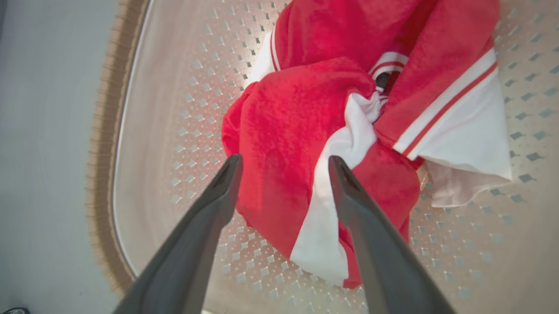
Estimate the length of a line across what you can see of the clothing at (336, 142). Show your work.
Real span: about 20.1 cm
Endpoints: (226, 150), (505, 130)
Span in the image = sqrt((505 - 226)^2 + (150 - 130)^2) = 280 px
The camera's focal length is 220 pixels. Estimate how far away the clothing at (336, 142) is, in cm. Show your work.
Depth = focal length * real span / span in the image = 220 * 20.1 / 280 = 15.8 cm
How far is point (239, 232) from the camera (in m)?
0.182
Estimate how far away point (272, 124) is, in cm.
15.5
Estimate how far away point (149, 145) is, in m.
0.130
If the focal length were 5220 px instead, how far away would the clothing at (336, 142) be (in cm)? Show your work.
Depth = focal length * real span / span in the image = 5220 * 20.1 / 280 = 374.7 cm
